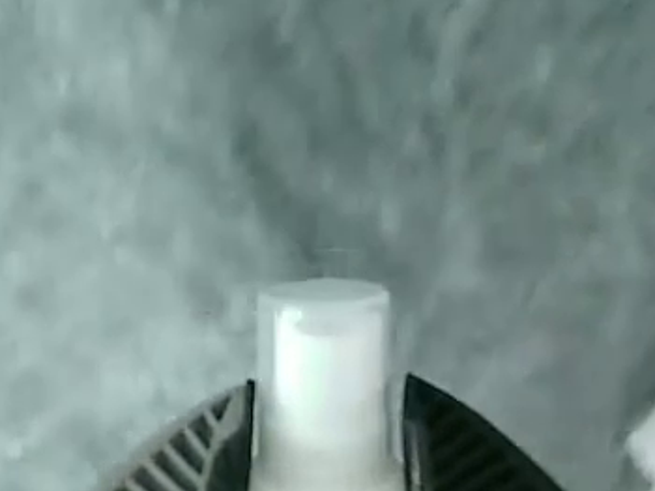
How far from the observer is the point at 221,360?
14.4 cm

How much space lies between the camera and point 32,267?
140mm

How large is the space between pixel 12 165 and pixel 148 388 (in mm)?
43

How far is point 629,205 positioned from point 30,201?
0.311 feet

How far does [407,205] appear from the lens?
0.135m

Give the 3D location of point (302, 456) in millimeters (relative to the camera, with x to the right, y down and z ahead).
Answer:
(-4, 31, 121)

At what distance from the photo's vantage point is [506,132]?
131 mm

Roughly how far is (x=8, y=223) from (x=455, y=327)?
0.244 ft

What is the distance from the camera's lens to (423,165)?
0.435 ft

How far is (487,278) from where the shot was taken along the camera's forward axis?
138mm

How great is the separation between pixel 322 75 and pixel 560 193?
4.1 cm

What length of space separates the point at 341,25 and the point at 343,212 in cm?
2.8

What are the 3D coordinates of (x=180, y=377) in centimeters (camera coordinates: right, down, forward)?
(-2.5, 2.3, 14.6)

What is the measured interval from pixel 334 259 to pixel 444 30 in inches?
1.53

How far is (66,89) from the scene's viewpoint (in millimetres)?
131

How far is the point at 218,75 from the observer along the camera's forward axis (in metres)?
0.130

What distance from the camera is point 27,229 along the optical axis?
138 mm

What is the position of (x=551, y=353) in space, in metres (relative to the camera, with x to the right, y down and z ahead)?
(0.038, 0.018, 0.142)
